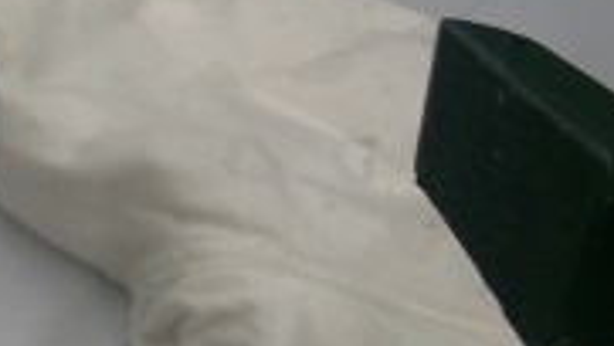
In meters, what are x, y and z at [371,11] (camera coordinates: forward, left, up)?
(0.246, -0.020, 0.053)

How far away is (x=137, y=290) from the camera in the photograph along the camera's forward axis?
170mm

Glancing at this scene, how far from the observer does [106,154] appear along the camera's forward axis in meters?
0.17

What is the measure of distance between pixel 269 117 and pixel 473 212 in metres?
0.11

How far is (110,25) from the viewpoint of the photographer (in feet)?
0.66

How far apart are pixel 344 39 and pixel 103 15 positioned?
0.254ft

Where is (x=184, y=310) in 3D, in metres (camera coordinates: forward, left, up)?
(0.162, 0.027, -0.030)

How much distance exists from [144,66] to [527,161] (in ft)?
0.42

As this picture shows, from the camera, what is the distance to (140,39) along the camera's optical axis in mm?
206

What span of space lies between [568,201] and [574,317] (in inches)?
0.52

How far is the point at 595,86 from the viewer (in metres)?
0.10

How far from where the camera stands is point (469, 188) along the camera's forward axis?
10.7 centimetres

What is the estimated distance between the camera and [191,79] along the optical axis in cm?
20.4

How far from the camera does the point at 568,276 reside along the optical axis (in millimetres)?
89

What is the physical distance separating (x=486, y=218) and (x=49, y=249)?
0.11 meters

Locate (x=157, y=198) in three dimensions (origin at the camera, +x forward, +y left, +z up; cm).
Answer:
(17.0, 3.5, -0.6)

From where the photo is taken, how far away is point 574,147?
0.286 ft
